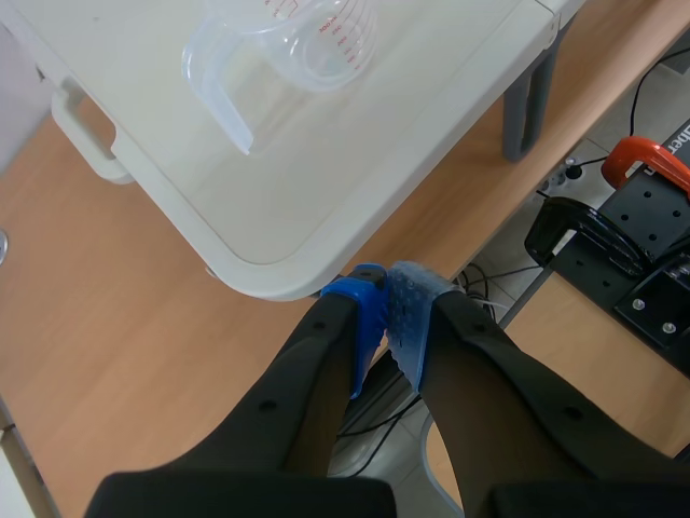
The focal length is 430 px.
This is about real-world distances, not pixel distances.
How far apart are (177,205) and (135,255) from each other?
33.5 centimetres

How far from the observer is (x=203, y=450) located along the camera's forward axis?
0.062m

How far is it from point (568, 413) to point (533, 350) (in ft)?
1.255

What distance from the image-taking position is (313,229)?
11.26 inches

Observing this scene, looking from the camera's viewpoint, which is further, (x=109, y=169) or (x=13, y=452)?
(x=13, y=452)

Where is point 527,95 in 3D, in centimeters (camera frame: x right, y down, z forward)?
(14.5, -14.0, 34.2)

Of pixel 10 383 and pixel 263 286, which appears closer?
pixel 263 286

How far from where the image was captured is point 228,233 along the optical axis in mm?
303

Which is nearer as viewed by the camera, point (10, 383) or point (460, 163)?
point (460, 163)

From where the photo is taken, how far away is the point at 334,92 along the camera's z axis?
0.298 meters

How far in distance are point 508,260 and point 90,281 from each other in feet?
2.592

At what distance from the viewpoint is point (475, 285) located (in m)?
0.937

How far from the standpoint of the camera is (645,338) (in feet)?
1.240

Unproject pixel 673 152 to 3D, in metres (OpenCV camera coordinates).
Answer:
(0.303, -0.108, 0.392)

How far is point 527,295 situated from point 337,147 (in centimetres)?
26.1

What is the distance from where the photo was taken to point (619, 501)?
4.5 cm

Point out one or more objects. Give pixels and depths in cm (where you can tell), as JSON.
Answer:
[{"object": "empty beaker", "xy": [297, 49]}, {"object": "red clamp", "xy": [642, 148], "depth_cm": 39.6}]

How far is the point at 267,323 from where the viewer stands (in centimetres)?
52.5
